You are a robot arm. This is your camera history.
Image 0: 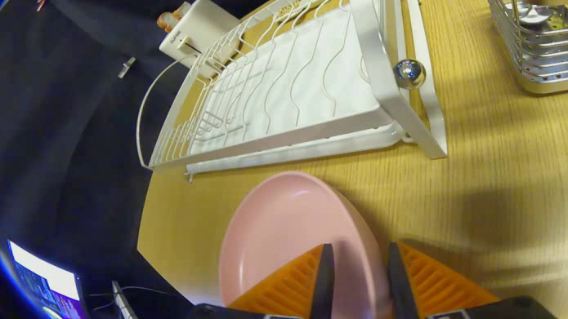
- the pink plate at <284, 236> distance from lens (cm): 22.2
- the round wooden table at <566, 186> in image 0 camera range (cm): 8.4
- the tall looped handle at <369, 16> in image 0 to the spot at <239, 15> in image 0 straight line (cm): 78.4
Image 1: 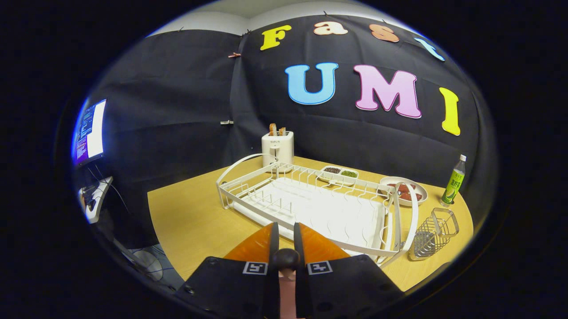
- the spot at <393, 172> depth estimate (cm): 60.6
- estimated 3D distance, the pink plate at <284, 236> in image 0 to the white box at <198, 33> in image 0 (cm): 48.2
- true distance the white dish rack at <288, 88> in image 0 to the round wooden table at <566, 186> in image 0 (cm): 31.5
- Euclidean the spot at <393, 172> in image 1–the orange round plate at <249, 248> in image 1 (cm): 77.9
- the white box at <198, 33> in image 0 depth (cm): 47.8
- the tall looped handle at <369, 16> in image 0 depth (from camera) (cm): 10.7
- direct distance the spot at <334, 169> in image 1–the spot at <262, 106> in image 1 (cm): 65.7
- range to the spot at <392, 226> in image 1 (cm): 23.6
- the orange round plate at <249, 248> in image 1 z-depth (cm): 9.0
